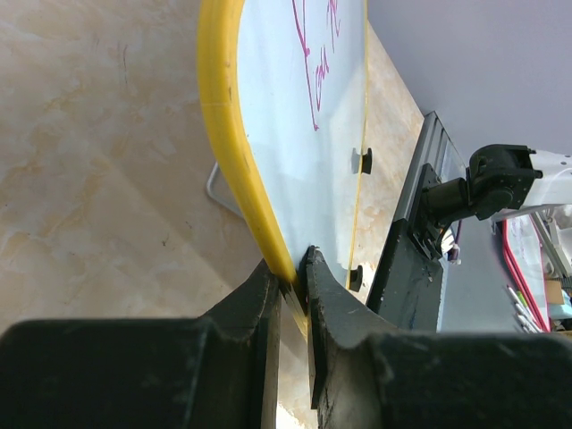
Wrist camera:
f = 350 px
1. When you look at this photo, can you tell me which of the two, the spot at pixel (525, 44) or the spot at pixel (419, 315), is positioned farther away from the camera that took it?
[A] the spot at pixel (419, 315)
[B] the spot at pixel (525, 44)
B
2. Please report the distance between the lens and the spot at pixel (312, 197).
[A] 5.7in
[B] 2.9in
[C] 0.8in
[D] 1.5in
A
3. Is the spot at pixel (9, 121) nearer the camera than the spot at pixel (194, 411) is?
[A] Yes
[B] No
B
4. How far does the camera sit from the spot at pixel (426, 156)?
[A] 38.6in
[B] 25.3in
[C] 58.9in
B
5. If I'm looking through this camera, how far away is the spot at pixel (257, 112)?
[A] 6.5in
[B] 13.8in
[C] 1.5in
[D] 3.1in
D
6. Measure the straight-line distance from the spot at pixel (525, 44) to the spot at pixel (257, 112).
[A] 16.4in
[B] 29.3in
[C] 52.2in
B
